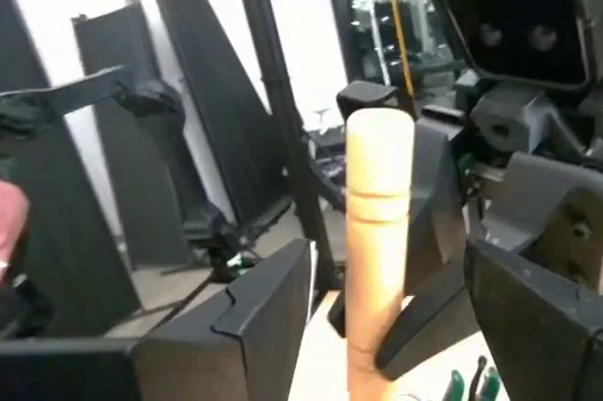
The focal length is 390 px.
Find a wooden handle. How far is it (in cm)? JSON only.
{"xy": [379, 127], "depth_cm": 9.2}
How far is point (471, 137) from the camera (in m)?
0.158
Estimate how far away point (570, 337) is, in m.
0.063
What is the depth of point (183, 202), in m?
0.746
